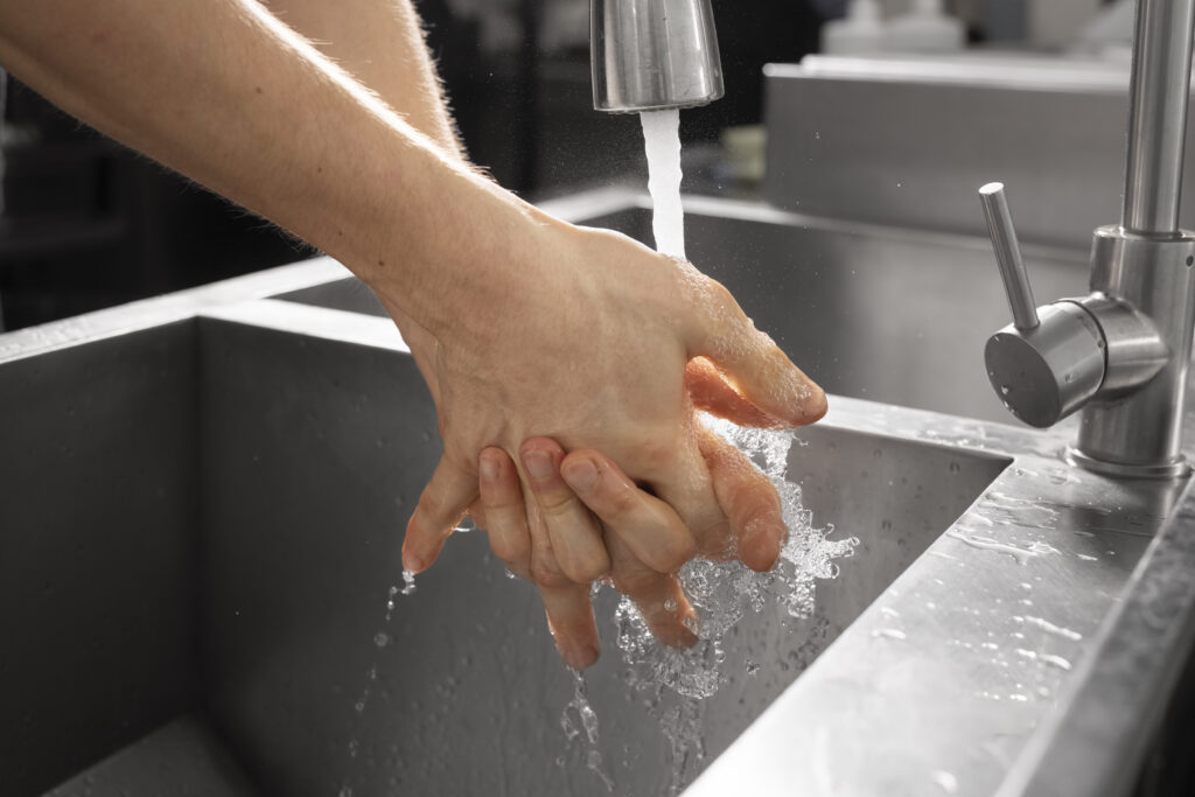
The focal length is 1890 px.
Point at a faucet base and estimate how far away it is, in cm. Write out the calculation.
Location: (1129, 468)
Edges: (1066, 460), (1190, 474)
Apparent size = sqrt((1190 - 1066)^2 + (474 - 460)^2) = 125 px
Real size ≈ 5.2 cm
Depth = focal length * real size / apparent size = 1890 * 5.2 / 125 = 78.6 cm
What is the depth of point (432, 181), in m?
0.768
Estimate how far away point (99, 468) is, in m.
0.939
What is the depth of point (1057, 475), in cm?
78.2
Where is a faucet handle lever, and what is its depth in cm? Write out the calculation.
Location: (1008, 256)
Edges: (989, 183), (1028, 330)
Apparent size = sqrt((1028 - 989)^2 + (330 - 183)^2) = 152 px
Real size ≈ 6.0 cm
Depth = focal length * real size / apparent size = 1890 * 6.0 / 152 = 74.6 cm
